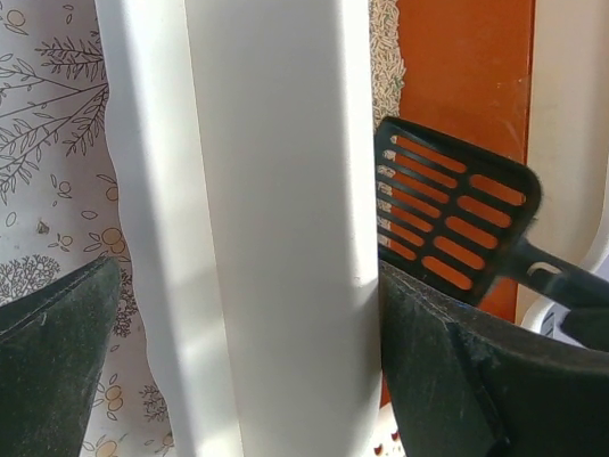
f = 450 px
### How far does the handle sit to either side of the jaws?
Close to 173 millimeters right.

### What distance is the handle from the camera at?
About 234 millimeters.

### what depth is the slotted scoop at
Around 281 millimeters.

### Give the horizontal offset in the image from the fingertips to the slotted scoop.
Probably 135 millimeters right.

